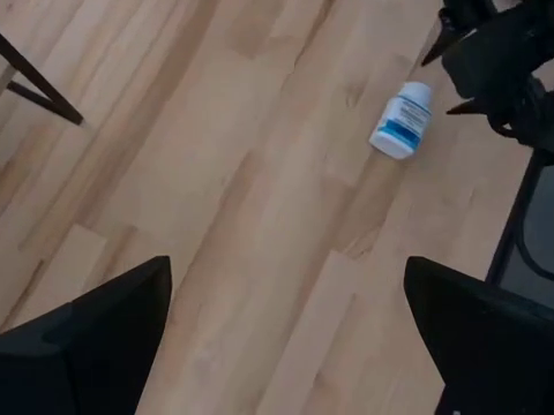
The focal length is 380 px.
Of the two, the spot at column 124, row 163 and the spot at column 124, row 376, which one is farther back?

the spot at column 124, row 163

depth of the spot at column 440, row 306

9.1 centimetres

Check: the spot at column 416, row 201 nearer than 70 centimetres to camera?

yes

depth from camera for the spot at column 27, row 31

41.6 centimetres

